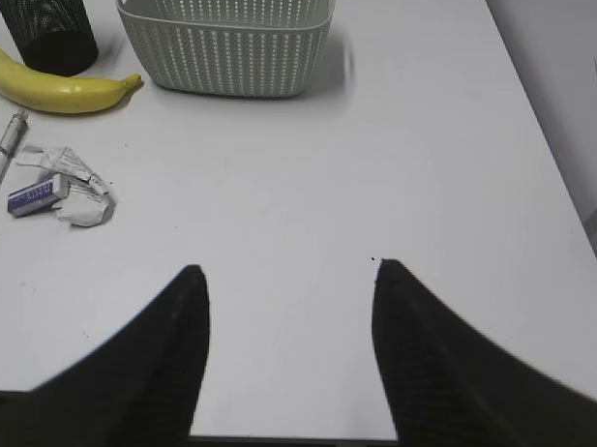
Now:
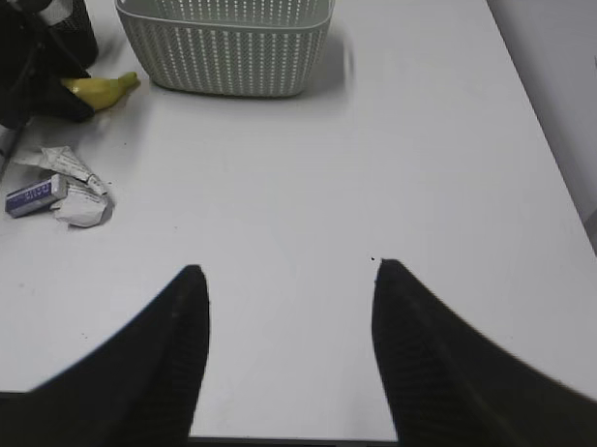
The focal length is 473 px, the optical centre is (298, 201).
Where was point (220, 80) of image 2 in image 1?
[220, 81]
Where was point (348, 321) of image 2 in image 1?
[348, 321]
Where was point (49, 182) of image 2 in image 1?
[51, 182]
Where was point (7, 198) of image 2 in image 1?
[8, 198]
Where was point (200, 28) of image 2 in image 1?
[201, 29]
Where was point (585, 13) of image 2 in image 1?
[585, 13]
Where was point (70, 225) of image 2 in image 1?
[71, 225]
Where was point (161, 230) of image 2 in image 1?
[161, 230]
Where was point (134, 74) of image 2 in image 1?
[138, 75]
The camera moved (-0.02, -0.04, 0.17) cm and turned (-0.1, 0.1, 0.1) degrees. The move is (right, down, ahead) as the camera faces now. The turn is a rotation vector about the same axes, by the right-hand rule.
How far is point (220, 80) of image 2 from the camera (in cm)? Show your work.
In image 1: (220, 81)
Lens distortion: small
With the camera's turn undone = (220, 81) rotated by (0.1, -0.1, -0.1) degrees = (219, 80)
Parallax in x = 219 - 220 = -1 px, too small to triangulate
Estimated depth ≈ 46.9 cm
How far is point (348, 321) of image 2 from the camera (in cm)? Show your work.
In image 1: (348, 321)
Lens distortion: small
With the camera's turn undone = (348, 321) rotated by (0.1, -0.1, -0.1) degrees = (347, 320)
Parallax in x = 347 - 348 = -1 px, too small to triangulate
Estimated depth ≈ 34.7 cm
